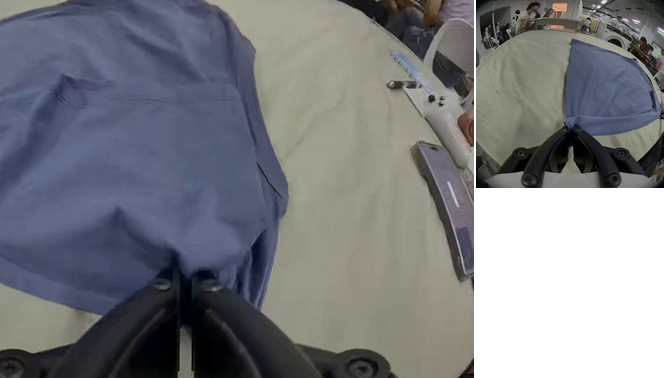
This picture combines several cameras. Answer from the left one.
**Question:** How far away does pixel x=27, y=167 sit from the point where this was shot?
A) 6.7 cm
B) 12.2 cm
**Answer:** B

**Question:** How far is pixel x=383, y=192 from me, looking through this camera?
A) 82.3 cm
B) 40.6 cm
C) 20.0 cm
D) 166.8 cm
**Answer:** C

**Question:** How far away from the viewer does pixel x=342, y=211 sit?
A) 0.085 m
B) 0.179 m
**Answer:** B

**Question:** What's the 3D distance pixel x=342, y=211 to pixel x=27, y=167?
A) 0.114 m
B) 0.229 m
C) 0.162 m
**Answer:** B

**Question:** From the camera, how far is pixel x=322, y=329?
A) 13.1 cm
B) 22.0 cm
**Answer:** A

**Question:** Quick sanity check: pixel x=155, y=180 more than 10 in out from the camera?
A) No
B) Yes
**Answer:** A

